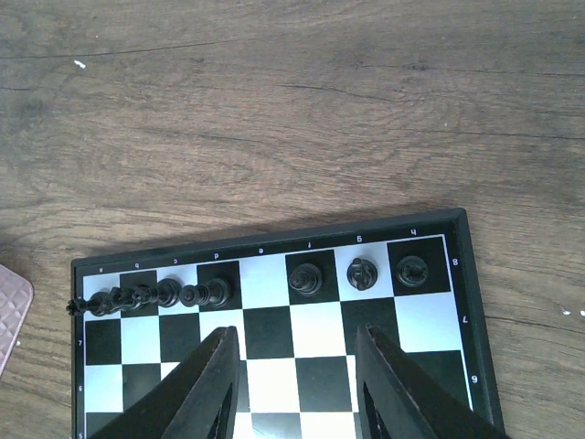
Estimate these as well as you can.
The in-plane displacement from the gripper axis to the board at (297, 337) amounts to 0.1 centimetres to the right and 8.7 centimetres down.
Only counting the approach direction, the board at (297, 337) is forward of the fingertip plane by 9.6 centimetres.
